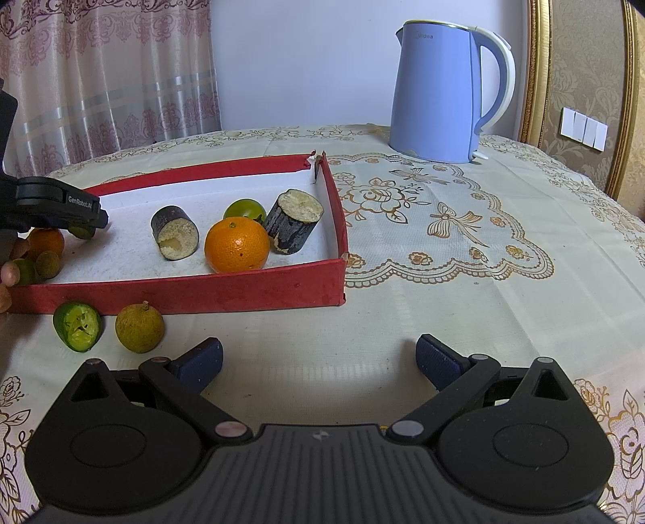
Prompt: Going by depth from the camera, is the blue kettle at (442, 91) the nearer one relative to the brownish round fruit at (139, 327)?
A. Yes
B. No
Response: B

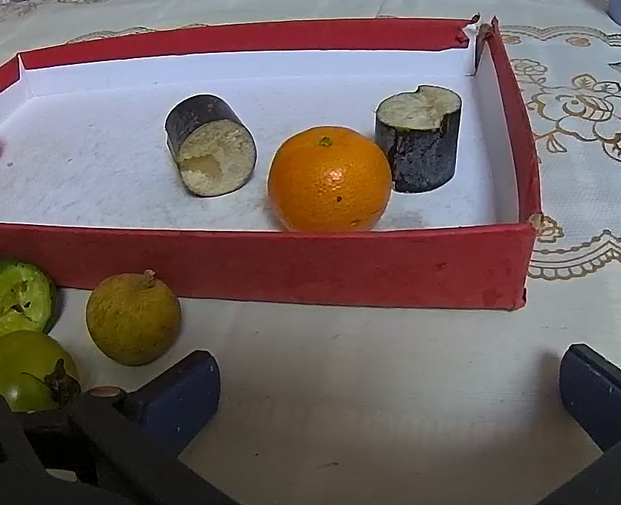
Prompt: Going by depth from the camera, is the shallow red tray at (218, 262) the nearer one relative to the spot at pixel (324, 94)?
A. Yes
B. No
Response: A

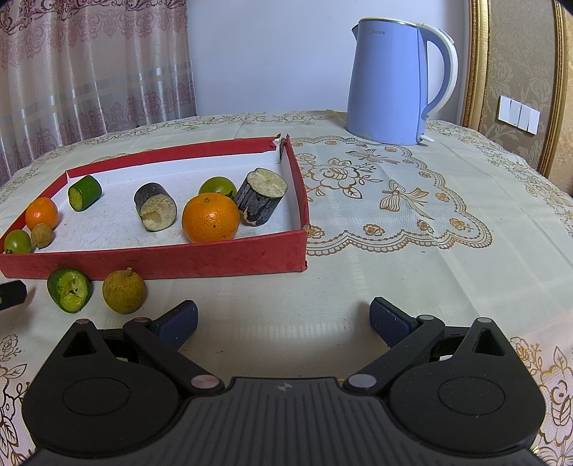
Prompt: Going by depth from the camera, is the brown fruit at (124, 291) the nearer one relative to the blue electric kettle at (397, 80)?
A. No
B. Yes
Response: B

